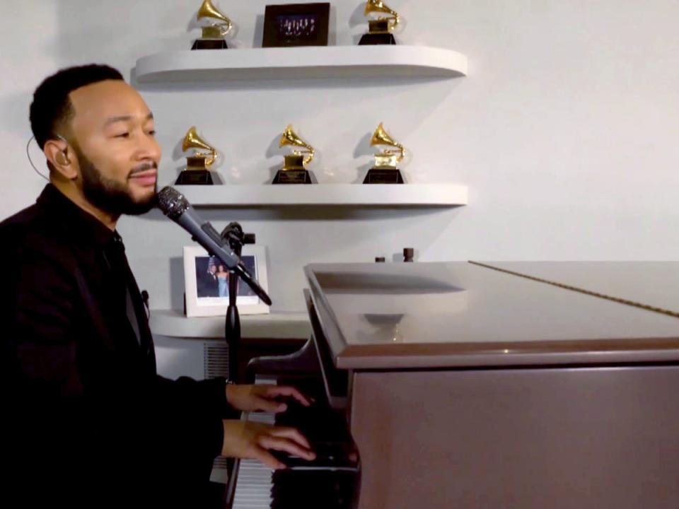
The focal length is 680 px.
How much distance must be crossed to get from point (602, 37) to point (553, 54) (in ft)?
0.63

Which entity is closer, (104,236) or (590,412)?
(590,412)

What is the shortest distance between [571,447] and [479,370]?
0.46 feet

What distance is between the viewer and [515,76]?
2.59 m

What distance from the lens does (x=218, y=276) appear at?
2.55 m

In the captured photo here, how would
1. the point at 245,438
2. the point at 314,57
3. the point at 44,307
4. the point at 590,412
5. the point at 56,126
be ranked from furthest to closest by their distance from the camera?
the point at 314,57
the point at 56,126
the point at 44,307
the point at 245,438
the point at 590,412

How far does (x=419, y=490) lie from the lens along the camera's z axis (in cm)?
77

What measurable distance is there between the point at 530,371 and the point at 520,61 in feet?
6.85

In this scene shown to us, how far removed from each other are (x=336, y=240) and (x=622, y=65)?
1279 mm

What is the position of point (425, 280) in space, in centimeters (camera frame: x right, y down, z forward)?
(18, 5, 144)

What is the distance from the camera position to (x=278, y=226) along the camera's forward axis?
269 cm

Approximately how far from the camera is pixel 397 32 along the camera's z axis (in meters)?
2.58

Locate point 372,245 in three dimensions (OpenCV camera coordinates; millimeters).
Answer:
(130, -35, 2676)

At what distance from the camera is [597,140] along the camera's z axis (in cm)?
261

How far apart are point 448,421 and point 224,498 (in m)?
0.48

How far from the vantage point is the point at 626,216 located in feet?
8.60

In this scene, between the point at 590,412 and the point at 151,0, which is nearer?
the point at 590,412

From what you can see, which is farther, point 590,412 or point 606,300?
point 606,300

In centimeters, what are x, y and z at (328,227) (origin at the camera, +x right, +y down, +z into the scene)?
(-4, -11, 269)

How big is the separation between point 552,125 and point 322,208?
3.10ft

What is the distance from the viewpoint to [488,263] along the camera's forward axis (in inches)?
83.6

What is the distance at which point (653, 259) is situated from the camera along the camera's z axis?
2.65 m

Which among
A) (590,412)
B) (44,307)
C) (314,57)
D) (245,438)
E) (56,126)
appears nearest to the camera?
(590,412)
